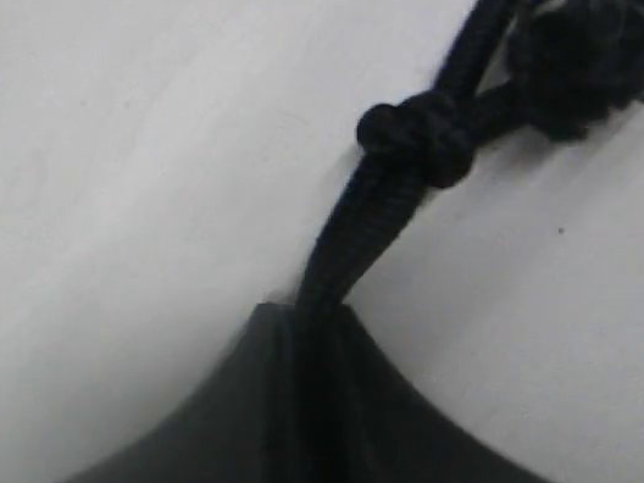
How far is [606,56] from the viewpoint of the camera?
4.11 inches

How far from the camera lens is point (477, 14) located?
0.404 feet

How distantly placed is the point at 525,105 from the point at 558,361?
55 mm

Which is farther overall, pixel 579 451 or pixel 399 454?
pixel 579 451

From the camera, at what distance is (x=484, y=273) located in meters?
0.131

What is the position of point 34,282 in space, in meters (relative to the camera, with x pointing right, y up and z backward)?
(-0.066, -0.009, -0.138)

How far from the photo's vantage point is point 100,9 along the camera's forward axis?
0.136 m

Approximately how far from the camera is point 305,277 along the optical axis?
124 millimetres

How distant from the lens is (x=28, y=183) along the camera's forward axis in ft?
0.453

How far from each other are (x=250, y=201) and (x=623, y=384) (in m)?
0.088

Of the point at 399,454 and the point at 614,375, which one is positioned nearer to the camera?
the point at 399,454

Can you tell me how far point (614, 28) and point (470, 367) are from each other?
7.2 centimetres

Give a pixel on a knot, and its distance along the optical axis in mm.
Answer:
(412,142), 114 mm

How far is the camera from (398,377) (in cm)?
8.8

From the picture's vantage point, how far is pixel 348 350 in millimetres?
95

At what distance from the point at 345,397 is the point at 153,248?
0.233ft

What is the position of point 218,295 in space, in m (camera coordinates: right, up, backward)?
(-0.023, -0.012, -0.135)

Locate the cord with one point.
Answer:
[376,215]
